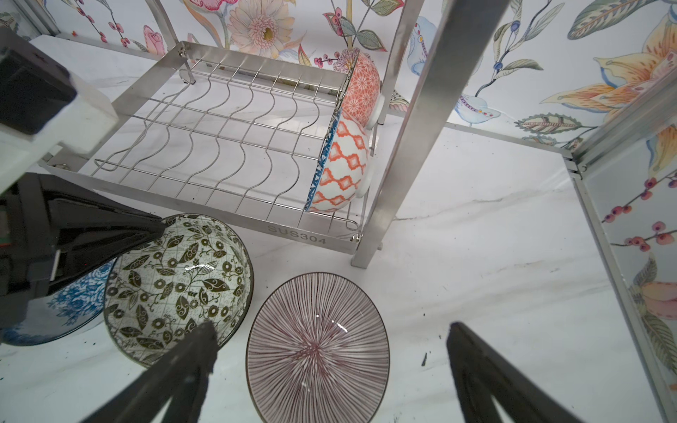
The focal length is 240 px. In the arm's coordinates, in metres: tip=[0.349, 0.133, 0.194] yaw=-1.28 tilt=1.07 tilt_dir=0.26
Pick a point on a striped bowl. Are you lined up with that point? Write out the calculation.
Striped bowl: at (317, 351)
Spot straight below the gripper: (317, 358)
Gap right in the picture ≈ 0.000 m
Gap up in the picture ≈ 0.005 m
Picture right, in the arm's axes = (cos(yaw), sin(yaw)) = (cos(-1.28), sin(-1.28)) = (0.287, -0.958)
Picture up, in the arm's axes = (-sin(yaw), cos(yaw)) = (0.958, 0.287)
Move = gap right · picture right + gap up · picture up = 0.000 · (0.287, -0.958) + 0.005 · (0.958, 0.287) = (0.005, 0.001) m
New position = tip + move = (0.349, 0.133) + (0.005, 0.001) = (0.354, 0.134) m
Distance to move = √(0.005² + 0.001²) = 0.005 m
Lined up (within 0.02 m)? 0.005 < 0.02, so yes
